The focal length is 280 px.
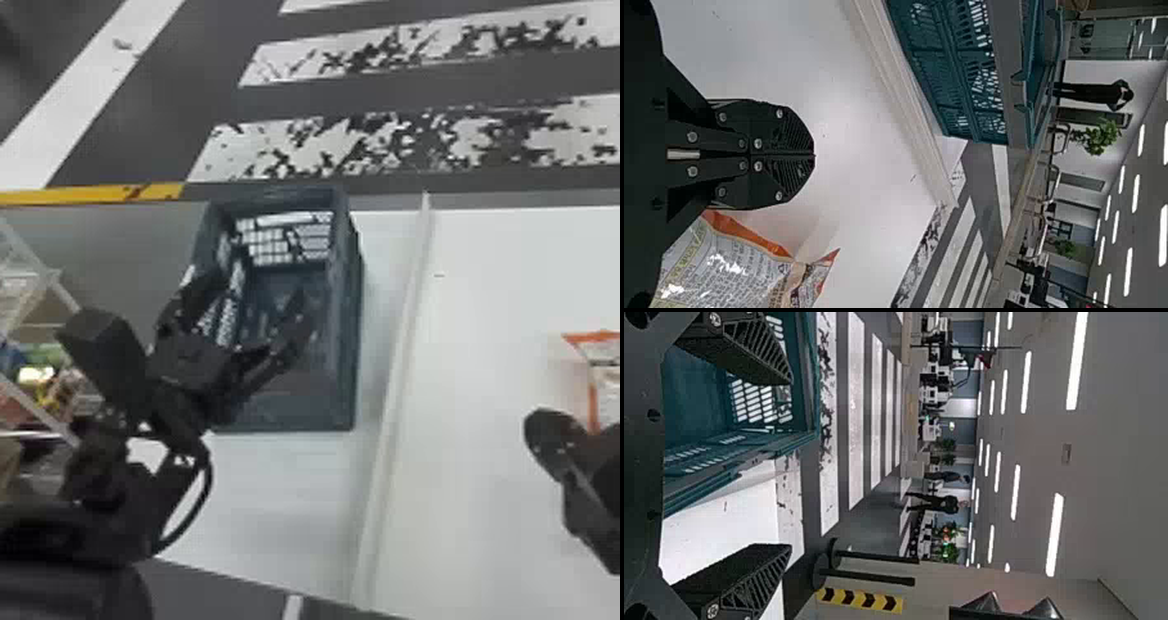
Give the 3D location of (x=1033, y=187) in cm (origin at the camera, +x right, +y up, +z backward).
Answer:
(354.2, -90.1, -736.5)

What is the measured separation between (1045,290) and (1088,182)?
19.849 feet

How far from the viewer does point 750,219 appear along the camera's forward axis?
239mm

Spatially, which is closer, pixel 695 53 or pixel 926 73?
pixel 695 53

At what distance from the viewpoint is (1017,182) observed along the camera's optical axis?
6.15 m

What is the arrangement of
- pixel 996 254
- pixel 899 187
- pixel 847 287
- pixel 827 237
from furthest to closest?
pixel 996 254
pixel 899 187
pixel 847 287
pixel 827 237

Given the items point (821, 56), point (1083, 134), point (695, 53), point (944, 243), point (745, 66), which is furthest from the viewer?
point (1083, 134)

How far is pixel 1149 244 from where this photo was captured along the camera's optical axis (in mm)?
5975

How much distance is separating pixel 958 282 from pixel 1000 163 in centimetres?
188.9

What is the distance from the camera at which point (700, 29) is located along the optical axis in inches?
7.21

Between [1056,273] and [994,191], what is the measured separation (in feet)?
35.71

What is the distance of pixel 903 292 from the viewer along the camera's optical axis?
229.7 cm

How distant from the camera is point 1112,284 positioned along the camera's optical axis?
804.1 cm

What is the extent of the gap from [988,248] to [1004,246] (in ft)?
4.94

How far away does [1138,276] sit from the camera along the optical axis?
20.133ft

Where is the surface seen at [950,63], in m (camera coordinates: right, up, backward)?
(0.066, 0.118, -0.367)

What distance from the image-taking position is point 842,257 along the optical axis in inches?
13.96

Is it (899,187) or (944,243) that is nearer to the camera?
(899,187)

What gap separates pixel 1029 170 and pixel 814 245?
734.3 cm

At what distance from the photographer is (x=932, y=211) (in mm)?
565

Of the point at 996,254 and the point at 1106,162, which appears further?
the point at 1106,162

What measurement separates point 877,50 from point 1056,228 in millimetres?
15262

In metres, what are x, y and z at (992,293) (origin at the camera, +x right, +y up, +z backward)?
(1.989, -3.025, -5.958)
